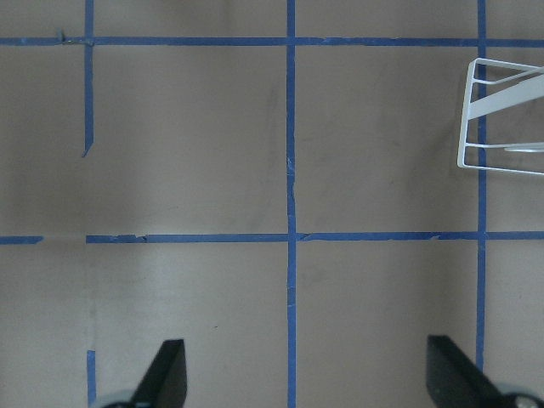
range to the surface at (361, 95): 48.4cm
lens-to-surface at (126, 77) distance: 47.6cm
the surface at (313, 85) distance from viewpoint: 48.3cm
